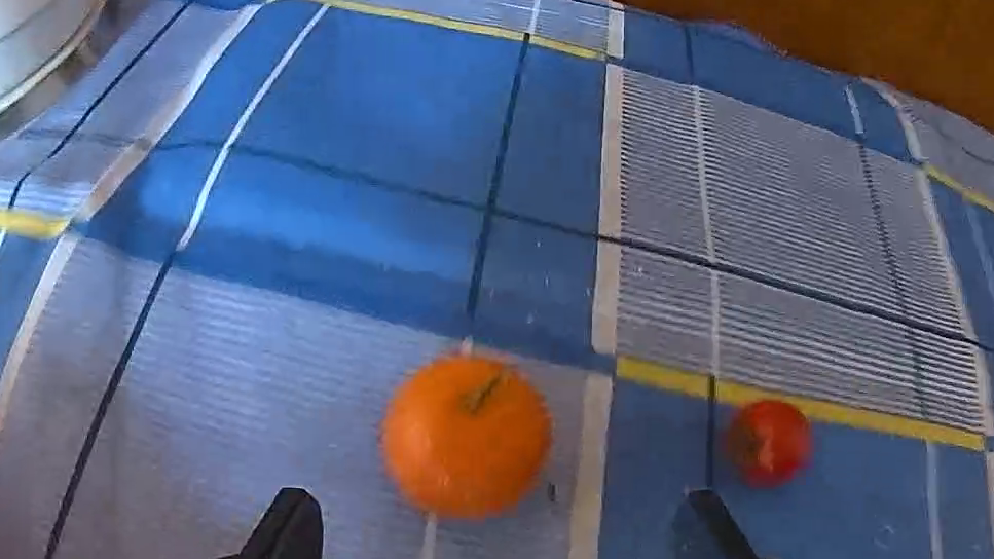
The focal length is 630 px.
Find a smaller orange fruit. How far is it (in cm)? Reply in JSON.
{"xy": [464, 427], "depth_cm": 13.6}
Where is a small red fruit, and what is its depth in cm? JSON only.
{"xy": [767, 441], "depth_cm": 16.3}
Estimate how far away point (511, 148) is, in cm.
22.7
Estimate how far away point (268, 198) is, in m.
0.194
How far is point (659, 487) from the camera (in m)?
0.171
